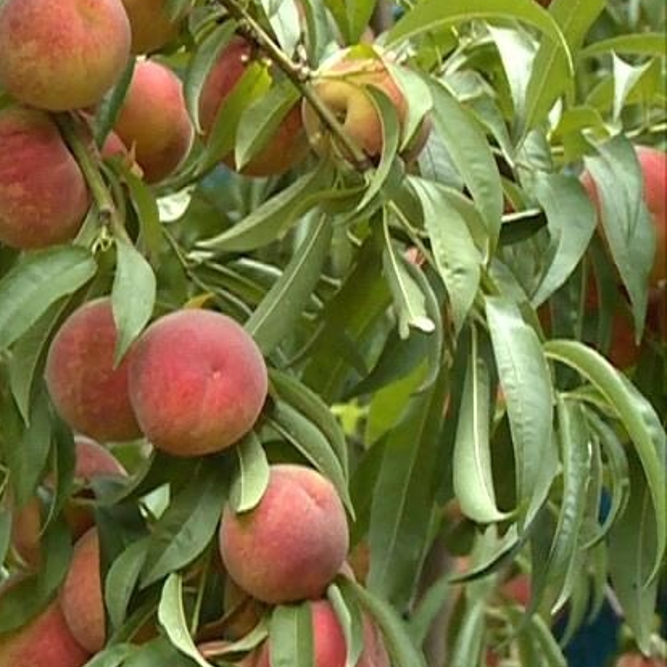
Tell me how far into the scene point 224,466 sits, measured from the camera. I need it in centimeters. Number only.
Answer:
145.5
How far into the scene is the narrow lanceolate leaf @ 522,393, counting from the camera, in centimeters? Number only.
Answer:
139.6
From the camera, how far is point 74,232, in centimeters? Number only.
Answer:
149.5
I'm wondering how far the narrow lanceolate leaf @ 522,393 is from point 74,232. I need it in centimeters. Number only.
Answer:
24.6
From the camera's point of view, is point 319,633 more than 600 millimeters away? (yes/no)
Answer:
yes
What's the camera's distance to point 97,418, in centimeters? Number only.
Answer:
146.5
